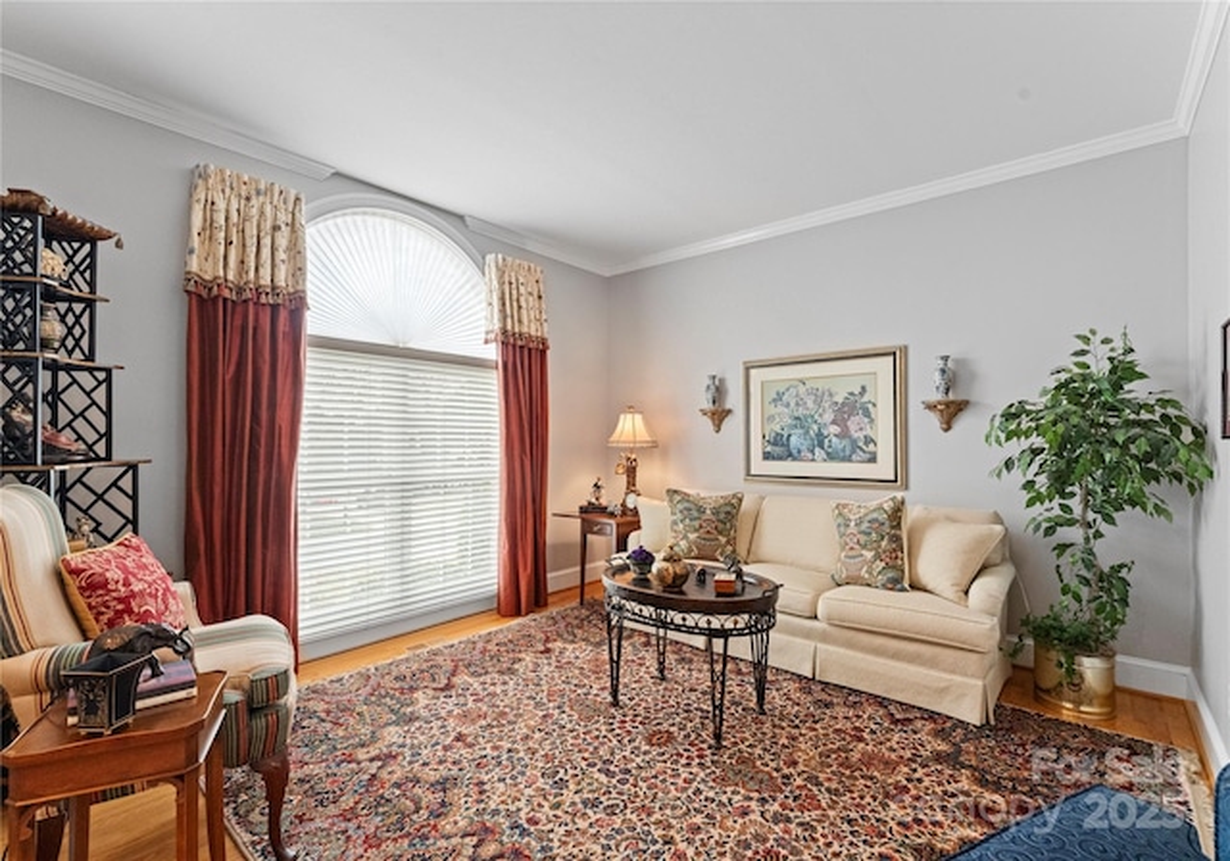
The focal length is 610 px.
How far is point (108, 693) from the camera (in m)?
1.425
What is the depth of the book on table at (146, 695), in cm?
158.7
